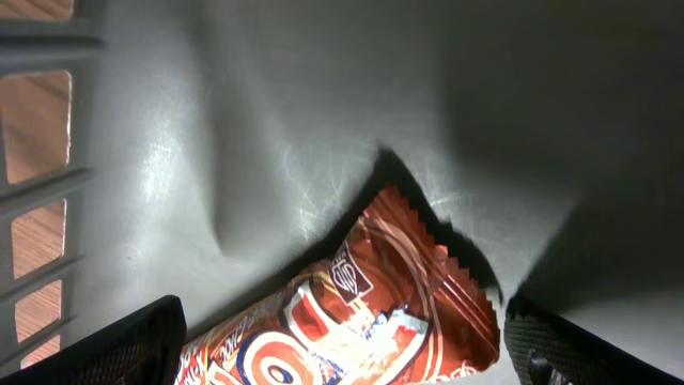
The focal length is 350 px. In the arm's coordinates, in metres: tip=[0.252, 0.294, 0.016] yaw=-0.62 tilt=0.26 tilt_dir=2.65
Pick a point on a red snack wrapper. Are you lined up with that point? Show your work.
Red snack wrapper: pixel (381, 319)
Spot straight below the gripper: (340, 316)
Gap right in the image ≈ 0.013 m
Gap up in the image ≈ 0.015 m
Image right, in the arm's axes = (cos(yaw), sin(yaw)) = (cos(-0.62), sin(-0.62)) = (0.814, -0.581)
Image up, in the arm's axes = (-sin(yaw), cos(yaw)) = (0.581, 0.814)
Move = gap right * image right + gap up * image up = 0.013 * (0.814, -0.581) + 0.015 * (0.581, 0.814) = (0.019, 0.005) m
New position = tip + move = (0.252, 0.294) + (0.019, 0.005) = (0.271, 0.299) m
Distance to move = sqrt(0.019^2 + 0.005^2) = 0.01965 m
Lined up (within 0.02 m)? 0.01965 < 0.02, so yes
